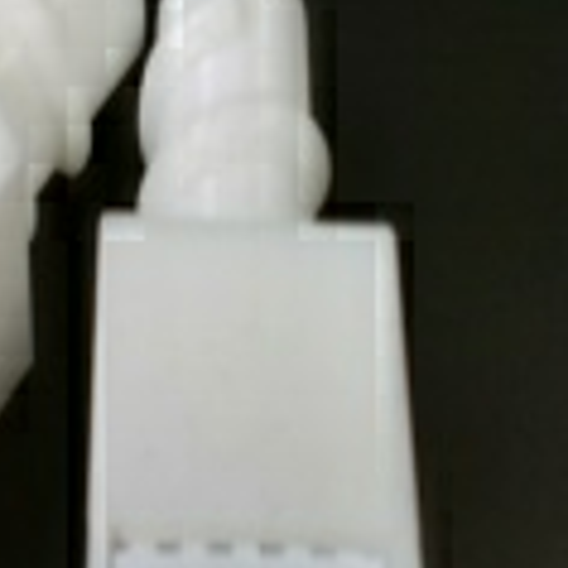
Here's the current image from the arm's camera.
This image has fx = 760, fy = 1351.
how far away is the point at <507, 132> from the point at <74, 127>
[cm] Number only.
7.4
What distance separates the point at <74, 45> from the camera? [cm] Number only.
8.7
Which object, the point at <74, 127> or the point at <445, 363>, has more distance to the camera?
point at <445, 363>
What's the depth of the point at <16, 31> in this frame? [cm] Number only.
8.1
